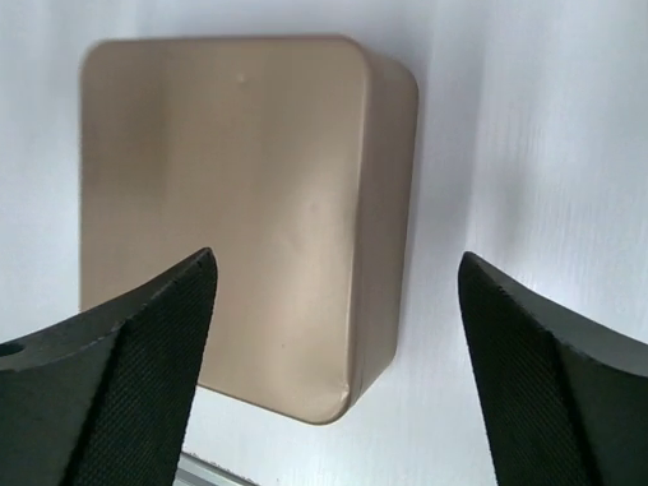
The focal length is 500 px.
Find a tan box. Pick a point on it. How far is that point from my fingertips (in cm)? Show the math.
Where the fingertips would meet: pixel (335, 262), depth ≈ 14.9 cm
Tan box: pixel (262, 151), depth ≈ 23.4 cm
Ahead = object depth − fingertip depth = 23.4 − 14.9 = 8.5 cm
Right of the fingertips ≈ -3.6 cm
Down from the fingertips ≈ -4.2 cm
Straight-line distance = √(ahead² + right² + down²) = √(8.5² + (-3.6)² + (-4.2)²) = 10.1 cm
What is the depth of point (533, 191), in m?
0.248
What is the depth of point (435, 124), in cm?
26.5
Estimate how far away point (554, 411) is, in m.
0.083
